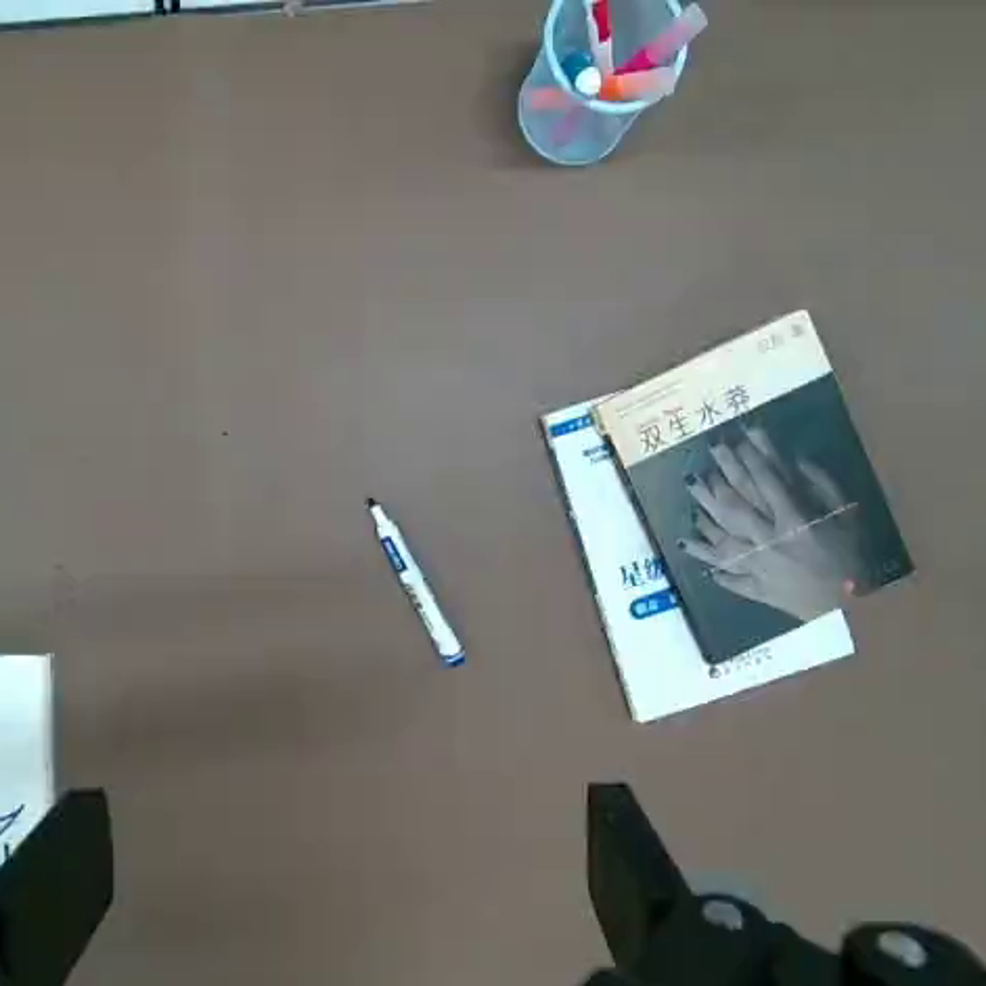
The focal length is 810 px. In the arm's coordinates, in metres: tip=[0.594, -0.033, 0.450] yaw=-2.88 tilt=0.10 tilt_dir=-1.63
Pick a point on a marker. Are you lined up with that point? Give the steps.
Marker: pixel (400, 555)
Spot straight below the gripper: (372, 568)
Error right in the picture ≈ 0.021 m
Error up in the picture ≈ 0.010 m
Picture right, in the arm's axes = (cos(yaw), sin(yaw)) = (cos(-2.88), sin(-2.88)) = (-0.966, -0.259)
Picture up, in the arm's axes = (-sin(yaw), cos(yaw)) = (0.259, -0.966)
Move = error right × picture right + error up × picture up = 0.021 × (-0.966, -0.259) + 0.010 × (0.259, -0.966) = (-0.018, -0.015) m
New position = tip + move = (0.594, -0.033) + (-0.018, -0.015) = (0.576, -0.048) m
Distance to move = √((-0.018)² + (-0.015)²) = 0.023 m
Lined up (within 0.02 m)? 0.023 ≥ 0.02, so no
